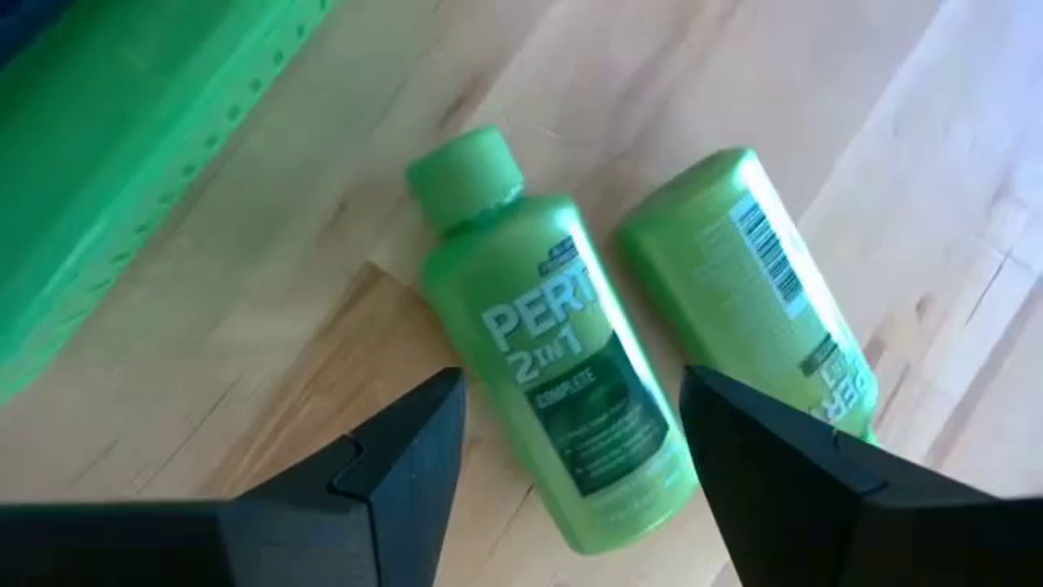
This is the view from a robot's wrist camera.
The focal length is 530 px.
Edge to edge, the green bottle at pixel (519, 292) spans 0.035 meters.
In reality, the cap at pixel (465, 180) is 0.015 meters wide.
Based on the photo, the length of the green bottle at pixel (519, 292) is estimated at 0.095 meters.
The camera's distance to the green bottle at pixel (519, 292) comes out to 0.108 meters.
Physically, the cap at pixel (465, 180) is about 0.022 meters in length.
